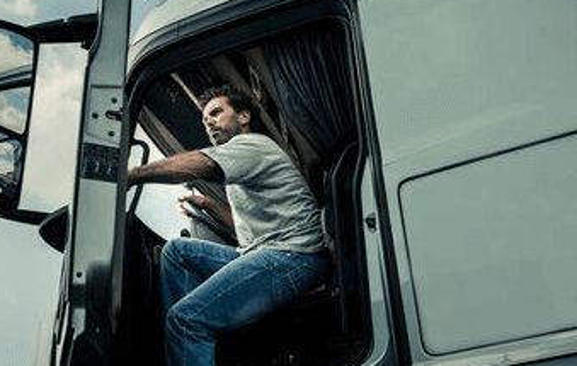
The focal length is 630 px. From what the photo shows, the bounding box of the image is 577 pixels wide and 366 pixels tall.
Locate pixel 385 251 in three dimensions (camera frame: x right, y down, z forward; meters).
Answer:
(0.25, 0.18, 1.64)

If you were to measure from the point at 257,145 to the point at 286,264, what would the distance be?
434mm

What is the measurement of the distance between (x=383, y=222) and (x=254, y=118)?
3.53 feet

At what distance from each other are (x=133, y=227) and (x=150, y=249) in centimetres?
18

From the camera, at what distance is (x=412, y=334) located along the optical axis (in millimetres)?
1519

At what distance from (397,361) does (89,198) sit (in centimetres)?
96

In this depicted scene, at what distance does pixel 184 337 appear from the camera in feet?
6.23

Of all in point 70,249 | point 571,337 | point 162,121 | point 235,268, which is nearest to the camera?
point 571,337

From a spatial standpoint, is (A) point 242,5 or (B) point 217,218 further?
(B) point 217,218

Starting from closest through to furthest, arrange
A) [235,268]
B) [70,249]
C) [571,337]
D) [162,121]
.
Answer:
[571,337] → [70,249] → [235,268] → [162,121]

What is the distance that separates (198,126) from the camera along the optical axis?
9.91 feet

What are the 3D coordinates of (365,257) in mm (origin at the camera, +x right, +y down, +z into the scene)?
(230, 226, 1869)

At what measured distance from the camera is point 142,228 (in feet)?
8.66

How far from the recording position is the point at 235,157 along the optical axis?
216cm

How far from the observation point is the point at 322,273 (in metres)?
2.21

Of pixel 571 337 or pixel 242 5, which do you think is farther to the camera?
pixel 242 5

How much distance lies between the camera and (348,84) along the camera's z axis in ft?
8.07

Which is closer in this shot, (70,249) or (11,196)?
(70,249)

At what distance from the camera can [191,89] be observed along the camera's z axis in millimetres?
2772

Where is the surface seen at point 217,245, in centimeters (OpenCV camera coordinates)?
(-27, 24, 235)

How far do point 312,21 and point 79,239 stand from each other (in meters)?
0.98

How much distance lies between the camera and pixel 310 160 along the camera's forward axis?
9.99 ft

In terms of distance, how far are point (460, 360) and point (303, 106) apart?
58.0 inches
